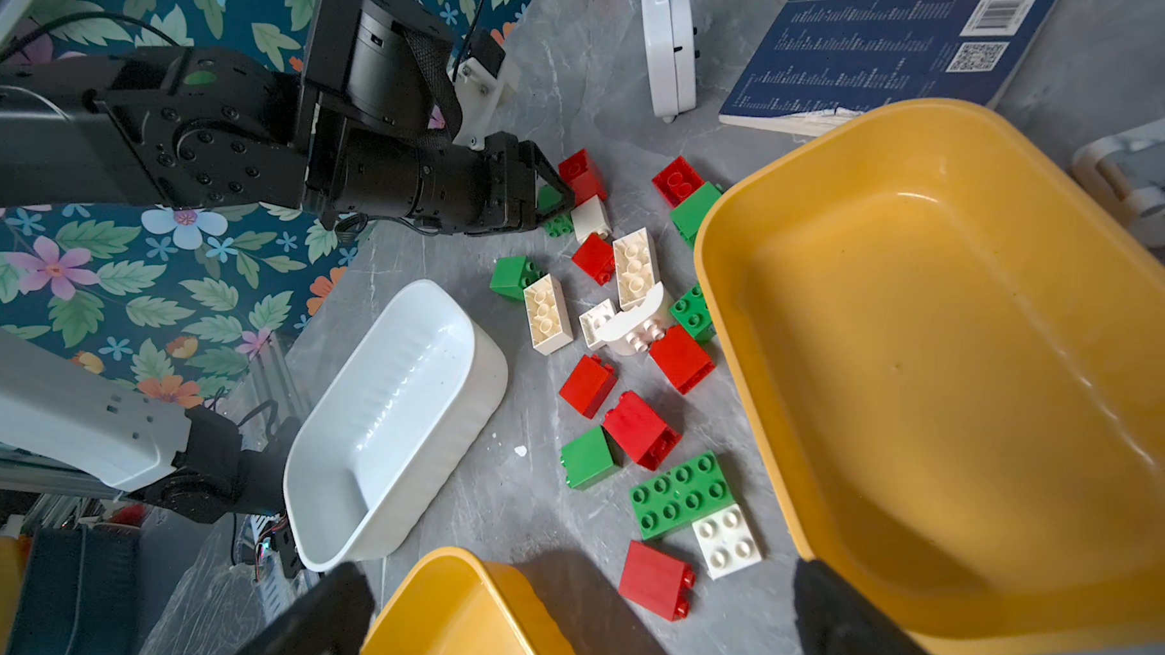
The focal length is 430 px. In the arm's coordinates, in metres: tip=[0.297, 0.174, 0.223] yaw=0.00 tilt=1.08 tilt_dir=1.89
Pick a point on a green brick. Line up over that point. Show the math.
Green brick: pixel (683, 495)
Spot straight below the gripper: (750, 594)
Offset right in the picture ≈ -0.027 m
Offset up in the picture ≈ 0.052 m
Picture right, in the arm's axes = (cos(yaw), sin(yaw)) = (cos(0.00), sin(0.00)) = (1.000, 0.000)
Picture up, in the arm's axes = (-sin(yaw), cos(yaw)) = (0.000, 1.000)
Move = offset right × picture right + offset up × picture up = -0.027 × (1.000, 0.000) + 0.052 × (0.000, 1.000) = (-0.027, 0.052) m
New position = tip + move = (0.297, 0.174) + (-0.027, 0.052) = (0.270, 0.226) m
Distance to move = √((-0.027)² + 0.052²) = 0.059 m
Lined up to begin with (within 0.02 m)? 0.059 ≥ 0.02, so no
